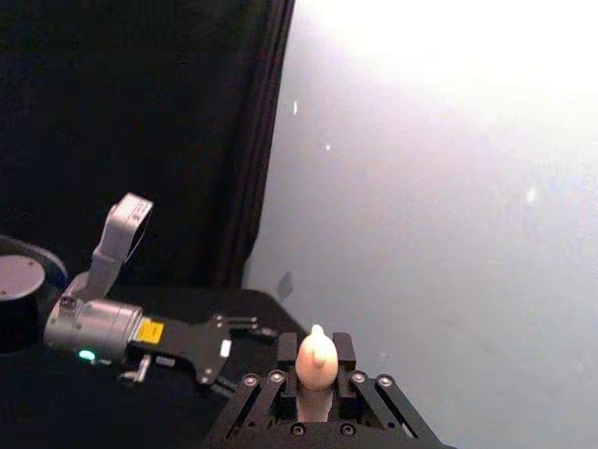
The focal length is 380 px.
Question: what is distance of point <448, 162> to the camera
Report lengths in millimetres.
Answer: 522

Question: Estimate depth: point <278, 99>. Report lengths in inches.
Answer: 39.7

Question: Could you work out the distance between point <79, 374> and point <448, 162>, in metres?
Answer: 0.577

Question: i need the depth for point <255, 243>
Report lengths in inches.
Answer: 41.4

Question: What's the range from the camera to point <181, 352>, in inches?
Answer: 14.9

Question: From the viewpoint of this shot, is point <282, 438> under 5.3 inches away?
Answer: yep

